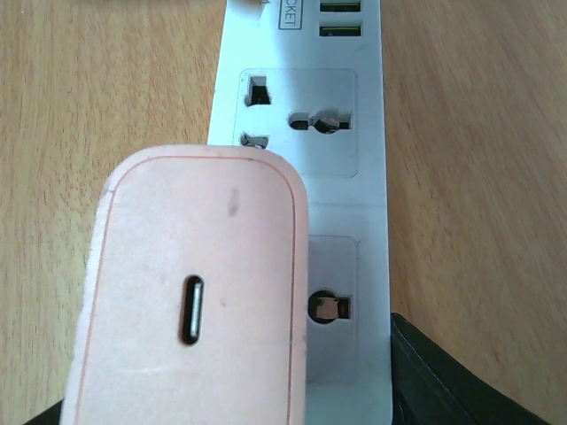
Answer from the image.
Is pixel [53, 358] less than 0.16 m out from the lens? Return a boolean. true
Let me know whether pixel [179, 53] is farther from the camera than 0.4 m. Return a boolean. false
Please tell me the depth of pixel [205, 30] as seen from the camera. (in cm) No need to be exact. 15
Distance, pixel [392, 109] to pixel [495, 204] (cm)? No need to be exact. 5
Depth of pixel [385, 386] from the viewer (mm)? 57
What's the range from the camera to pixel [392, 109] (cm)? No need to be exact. 14
